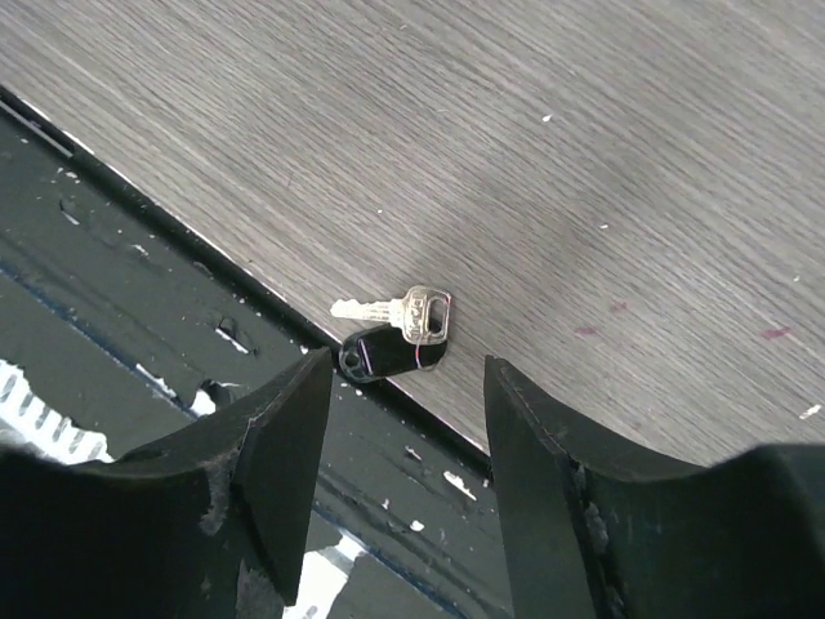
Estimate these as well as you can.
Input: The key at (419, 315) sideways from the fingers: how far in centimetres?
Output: Right by 0.5 cm
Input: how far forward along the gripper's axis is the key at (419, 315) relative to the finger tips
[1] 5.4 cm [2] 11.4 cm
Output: [1] 5.4 cm
